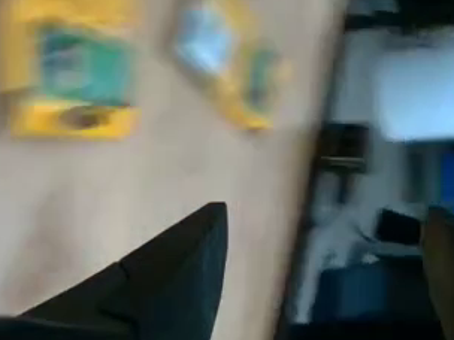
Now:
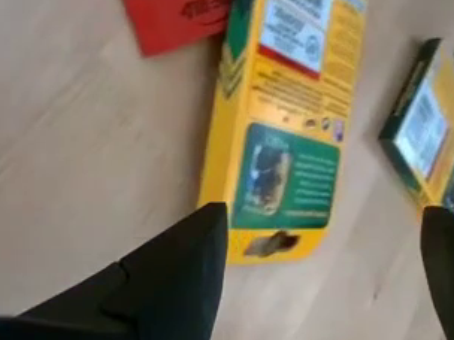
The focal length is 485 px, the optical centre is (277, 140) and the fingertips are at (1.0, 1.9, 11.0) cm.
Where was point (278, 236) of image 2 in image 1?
[85, 114]
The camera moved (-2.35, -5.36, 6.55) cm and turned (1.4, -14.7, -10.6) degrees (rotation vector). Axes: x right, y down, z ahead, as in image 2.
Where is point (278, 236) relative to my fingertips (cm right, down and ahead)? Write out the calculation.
In image 1: (85, 114)
Lens distortion: small
Corrected for the turn = (85, 114) rotated by (-1.4, 14.7, 10.6) degrees = (224, 106)
Parallax in y = 106 - 236 = -130 px
Pixels from centre = 106 - 140 = -34 px
Depth = (focal length * move down - pixels from centre * move ahead) / parallax = (485 * (-5.36) - (-34) * 6.55) / (-130) = (-2599.6 - (-222.7)) / (-130) = -2376.9 / (-130) = 18.3 cm
Right of the camera = (x - centre x) * depth / focal length = (278 - 277) * 18.3 / 485 = 0.0 cm
Down from the camera = (y - centre y) * depth / focal length = (236 - 140) * 18.3 / 485 = 3.6 cm
From the fingertips = (right, down, depth) - fingertips = (0.0, 3.6, 18.3) - (1.0, 1.9, 11.0) = (-1.0, 1.7, 7.3) cm
If I closed now, would that point be between the fingertips? no
